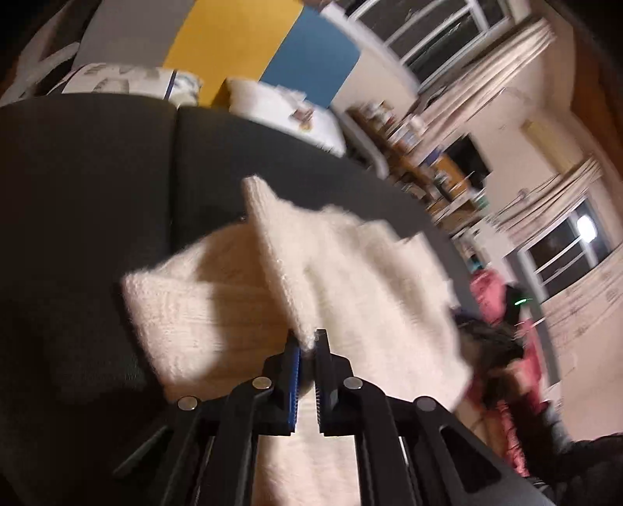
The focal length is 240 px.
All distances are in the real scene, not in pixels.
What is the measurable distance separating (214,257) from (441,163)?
2.450 meters

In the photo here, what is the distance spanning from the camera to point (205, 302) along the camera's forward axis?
0.136 m

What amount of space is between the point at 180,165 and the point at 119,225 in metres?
0.104

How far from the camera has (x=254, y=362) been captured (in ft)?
0.439

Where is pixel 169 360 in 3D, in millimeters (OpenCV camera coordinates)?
(-76, 49, 112)

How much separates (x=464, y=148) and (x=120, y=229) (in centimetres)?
283.9

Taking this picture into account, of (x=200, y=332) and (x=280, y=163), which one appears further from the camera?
(x=280, y=163)

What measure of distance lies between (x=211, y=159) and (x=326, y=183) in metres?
0.196

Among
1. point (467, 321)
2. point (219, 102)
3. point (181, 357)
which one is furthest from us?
point (219, 102)

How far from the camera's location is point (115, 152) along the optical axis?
16.8 centimetres

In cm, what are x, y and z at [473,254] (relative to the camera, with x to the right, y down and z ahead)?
(201.2, -20.2, 236.5)

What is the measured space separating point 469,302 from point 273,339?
61.8 cm

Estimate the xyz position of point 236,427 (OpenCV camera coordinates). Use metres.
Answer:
(-0.020, 0.046, 0.057)

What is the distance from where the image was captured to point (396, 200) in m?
0.571

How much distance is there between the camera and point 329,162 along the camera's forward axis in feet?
1.444

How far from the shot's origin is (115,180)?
0.516 ft

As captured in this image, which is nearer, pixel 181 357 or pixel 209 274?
pixel 181 357

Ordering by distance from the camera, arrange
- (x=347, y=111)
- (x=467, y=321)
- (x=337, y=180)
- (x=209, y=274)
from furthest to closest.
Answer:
(x=347, y=111), (x=337, y=180), (x=467, y=321), (x=209, y=274)

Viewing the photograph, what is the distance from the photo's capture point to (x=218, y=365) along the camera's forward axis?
0.124 metres

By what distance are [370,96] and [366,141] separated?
0.715 metres

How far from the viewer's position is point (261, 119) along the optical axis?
648 mm

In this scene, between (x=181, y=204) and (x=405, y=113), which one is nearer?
(x=181, y=204)

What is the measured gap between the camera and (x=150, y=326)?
114mm
